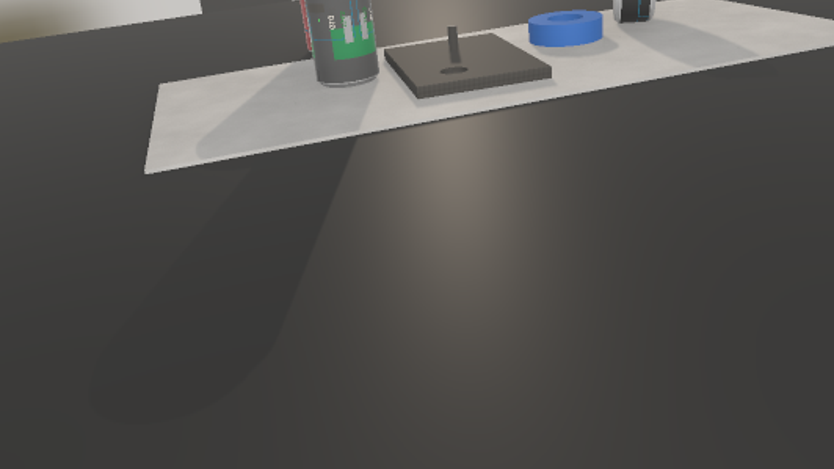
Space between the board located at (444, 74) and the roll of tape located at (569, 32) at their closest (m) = 0.027
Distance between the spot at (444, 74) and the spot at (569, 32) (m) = 0.145
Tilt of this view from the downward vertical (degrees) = 64
